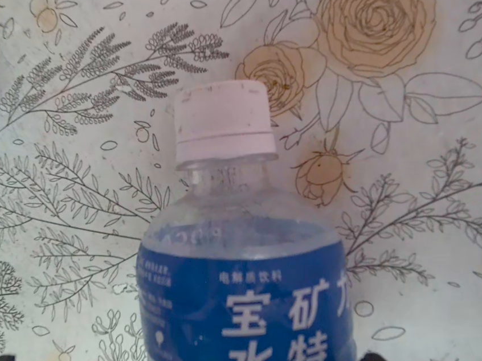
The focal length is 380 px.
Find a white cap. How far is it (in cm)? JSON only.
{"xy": [220, 113], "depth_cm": 11.1}
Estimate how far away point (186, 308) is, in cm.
9.6
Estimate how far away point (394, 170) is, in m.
0.138
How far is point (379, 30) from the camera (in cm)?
13.8
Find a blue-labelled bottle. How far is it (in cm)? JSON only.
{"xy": [242, 272], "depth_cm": 9.3}
